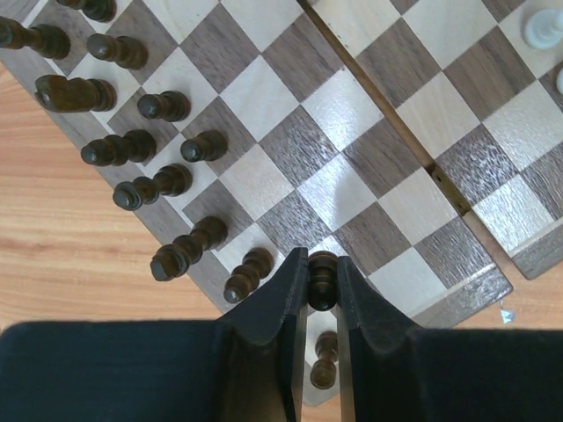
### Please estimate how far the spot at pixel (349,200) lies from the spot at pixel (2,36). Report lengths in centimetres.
17.6 cm.

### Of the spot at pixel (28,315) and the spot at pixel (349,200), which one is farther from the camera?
The spot at pixel (28,315).

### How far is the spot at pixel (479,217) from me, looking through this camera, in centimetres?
18.0 cm.

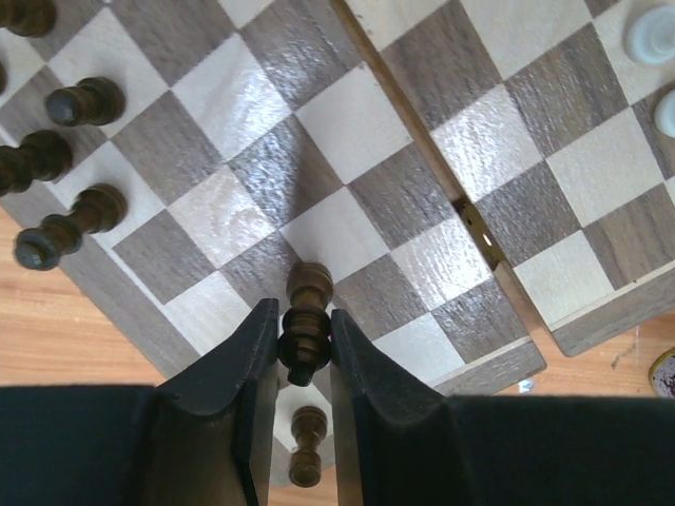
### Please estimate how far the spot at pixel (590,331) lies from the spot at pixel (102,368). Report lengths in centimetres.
22.7 cm.

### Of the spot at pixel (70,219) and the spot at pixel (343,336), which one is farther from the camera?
The spot at pixel (70,219).

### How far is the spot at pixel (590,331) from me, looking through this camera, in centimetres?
18.7 cm.

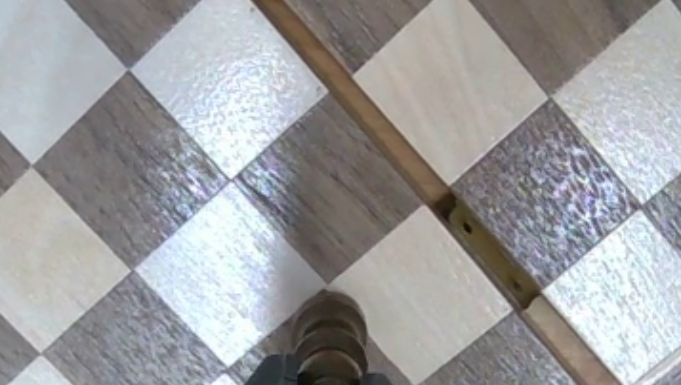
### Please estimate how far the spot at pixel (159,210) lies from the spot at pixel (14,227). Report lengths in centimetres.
3.2 cm.

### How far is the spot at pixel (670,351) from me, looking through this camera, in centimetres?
18.0 cm.

